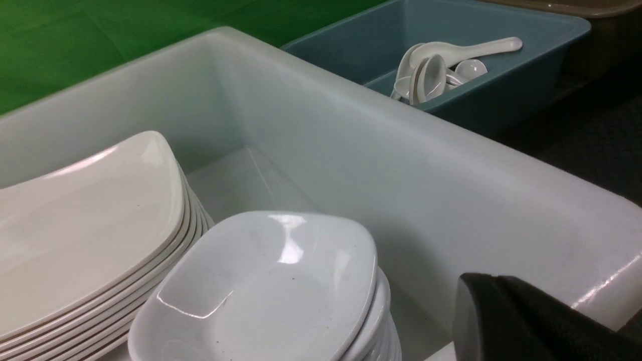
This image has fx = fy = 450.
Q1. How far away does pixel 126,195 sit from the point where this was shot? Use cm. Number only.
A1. 45.0

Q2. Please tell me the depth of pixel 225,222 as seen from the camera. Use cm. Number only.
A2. 28.9

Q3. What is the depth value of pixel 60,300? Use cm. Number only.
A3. 32.9

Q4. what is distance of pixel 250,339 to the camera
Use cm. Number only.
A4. 24.5

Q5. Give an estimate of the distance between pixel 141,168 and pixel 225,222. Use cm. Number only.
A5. 22.1

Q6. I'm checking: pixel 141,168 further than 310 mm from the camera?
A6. Yep.

